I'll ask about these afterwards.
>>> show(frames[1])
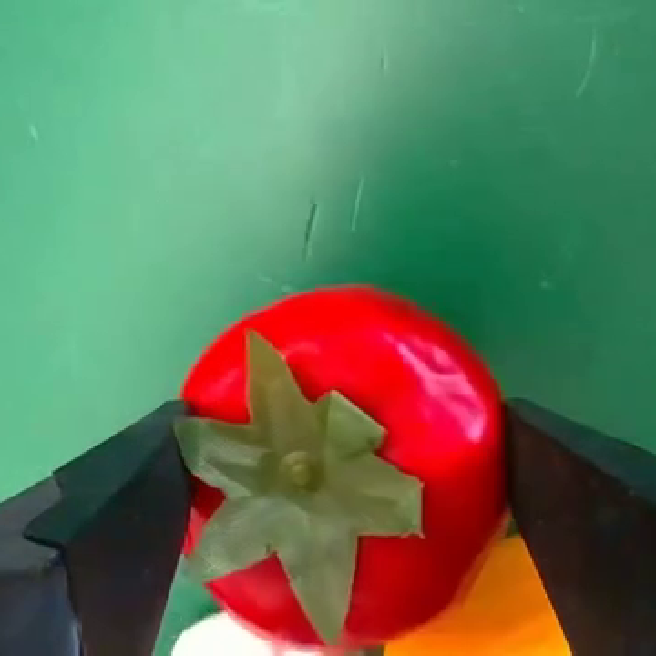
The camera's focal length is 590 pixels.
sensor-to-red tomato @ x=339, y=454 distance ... 9.0 centimetres
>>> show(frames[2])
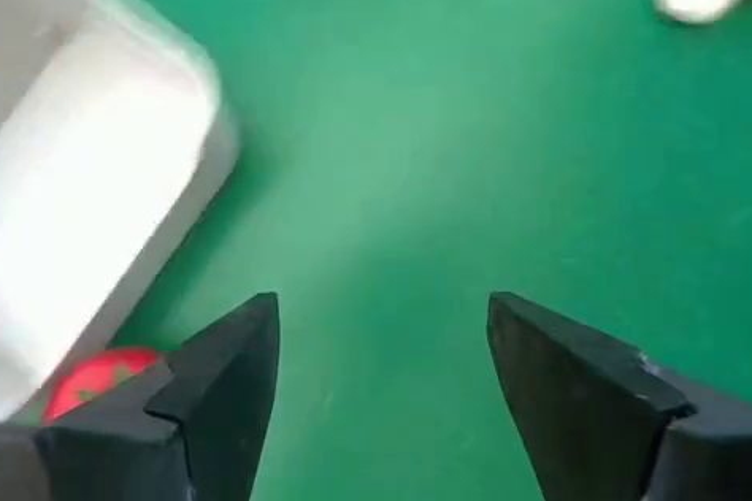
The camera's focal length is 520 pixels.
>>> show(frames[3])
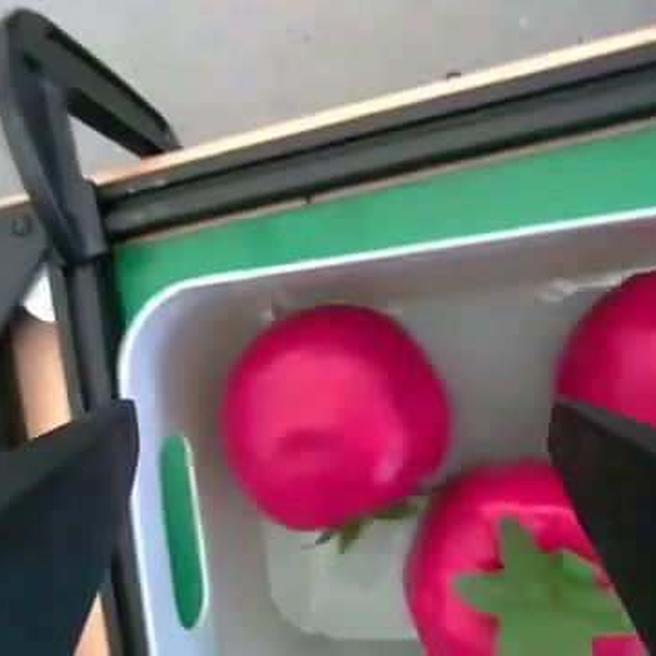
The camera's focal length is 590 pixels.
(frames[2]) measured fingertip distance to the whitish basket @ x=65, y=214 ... 23.8 centimetres
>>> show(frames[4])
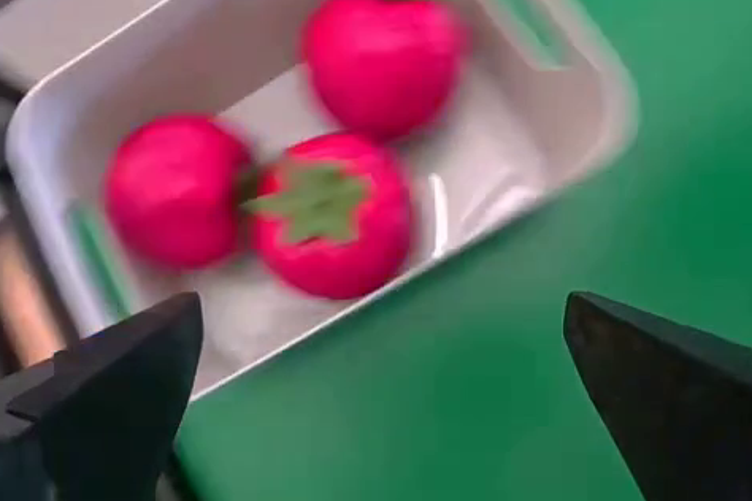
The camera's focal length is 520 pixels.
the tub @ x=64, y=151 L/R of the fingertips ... Left
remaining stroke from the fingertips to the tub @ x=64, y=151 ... 11.5 centimetres
